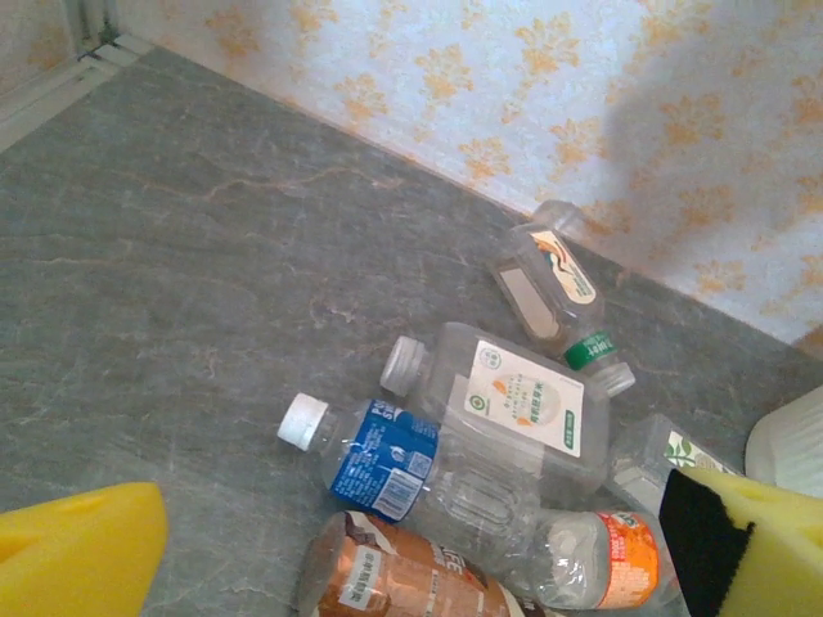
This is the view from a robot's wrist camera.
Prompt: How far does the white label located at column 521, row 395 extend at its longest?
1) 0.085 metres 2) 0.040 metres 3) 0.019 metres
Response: 1

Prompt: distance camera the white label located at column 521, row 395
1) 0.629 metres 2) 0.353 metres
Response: 2

